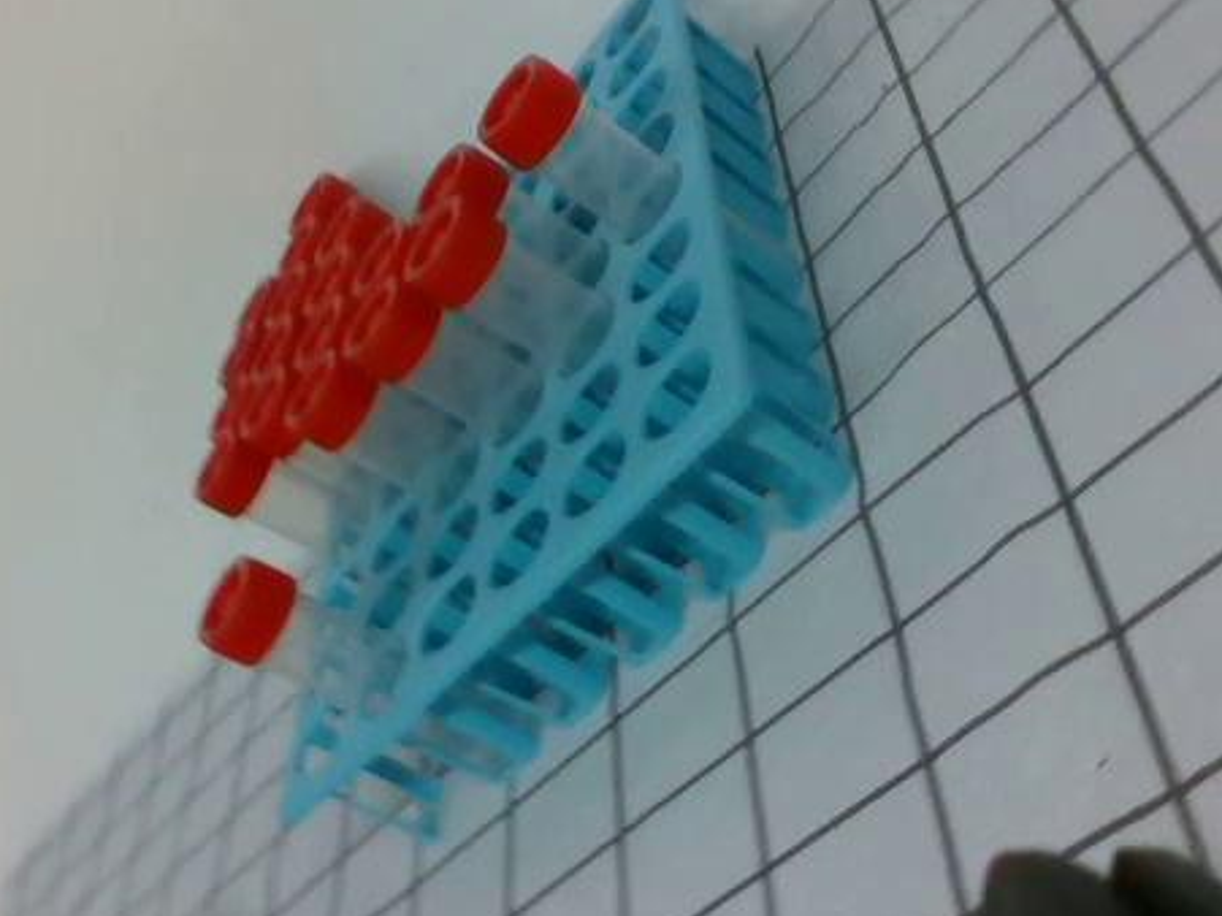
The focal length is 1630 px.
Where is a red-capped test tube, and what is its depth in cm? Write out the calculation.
Position in the image: (543, 126)
Edges: (496, 90), (667, 204)
Size in the image = √((667 − 496)² + (204 − 90)²) = 206 px
True size ≈ 5.8 cm
Distance = focal length × true size ÷ size in the image = 1630 × 5.8 ÷ 206 = 45.9 cm
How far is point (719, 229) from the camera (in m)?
0.417
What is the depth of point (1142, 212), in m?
0.354
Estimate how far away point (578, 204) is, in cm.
47.0
